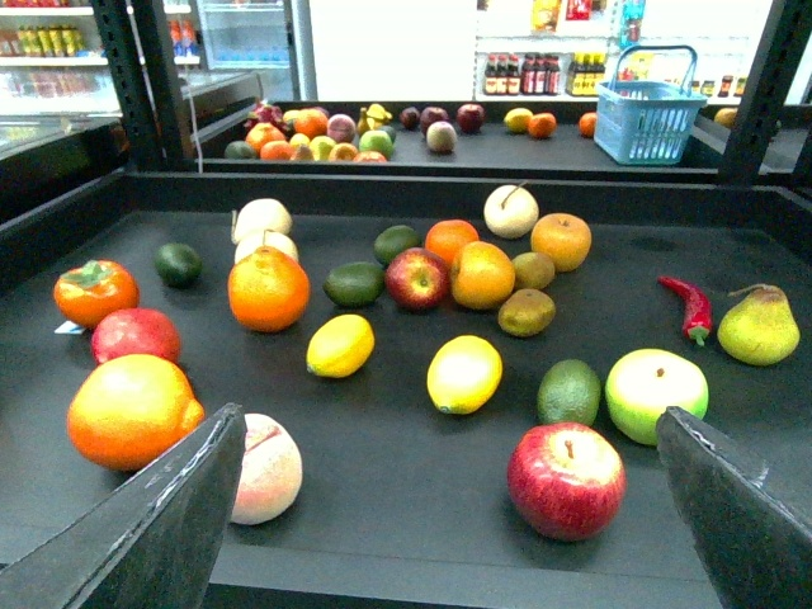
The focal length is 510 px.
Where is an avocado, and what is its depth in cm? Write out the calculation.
Position in the image: (570, 392)
Opposite edges: (538, 391), (600, 393)
Size in pixels = √((600 − 538)² + (393 − 391)²) = 62 px
Actual size ≈ 5.6 cm
Depth = focal length × actual size ÷ size in pixels = 510 × 5.6 ÷ 62 = 46.1 cm
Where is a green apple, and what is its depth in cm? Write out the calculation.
Position in the image: (656, 395)
Opposite edges: (611, 417), (697, 366)
Size in pixels = √((697 − 611)² + (417 − 366)²) = 100 px
Actual size ≈ 9.0 cm
Depth = focal length × actual size ÷ size in pixels = 510 × 9.0 ÷ 100 = 45.9 cm
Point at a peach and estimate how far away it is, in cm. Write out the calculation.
Position in the image: (264, 468)
Opposite edges: (263, 521), (277, 422)
Size in pixels = √((277 − 263)² + (521 − 422)²) = 100 px
Actual size ≈ 7.2 cm
Depth = focal length × actual size ÷ size in pixels = 510 × 7.2 ÷ 100 = 36.7 cm
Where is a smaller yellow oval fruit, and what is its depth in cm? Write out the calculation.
Position in the image: (340, 347)
Opposite edges: (314, 374), (367, 321)
Size in pixels = √((367 − 314)² + (374 − 321)²) = 75 px
Actual size ≈ 8.2 cm
Depth = focal length × actual size ÷ size in pixels = 510 × 8.2 ÷ 75 = 55.8 cm
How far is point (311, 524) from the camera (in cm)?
38.9
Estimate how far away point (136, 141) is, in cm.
102.3
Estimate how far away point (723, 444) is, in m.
0.083
